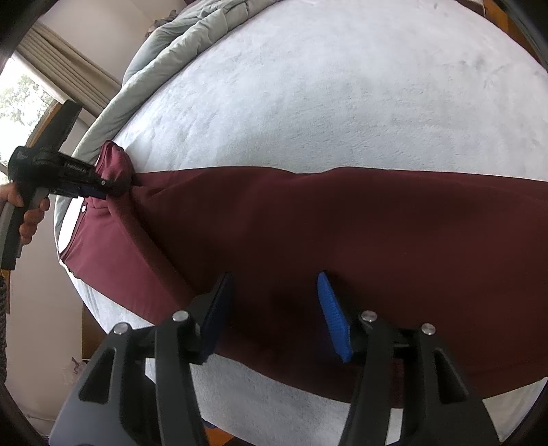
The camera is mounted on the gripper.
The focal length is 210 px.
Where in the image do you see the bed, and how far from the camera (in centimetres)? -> 325,103, 19.7 centimeters
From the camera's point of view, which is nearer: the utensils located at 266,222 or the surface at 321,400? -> not visible
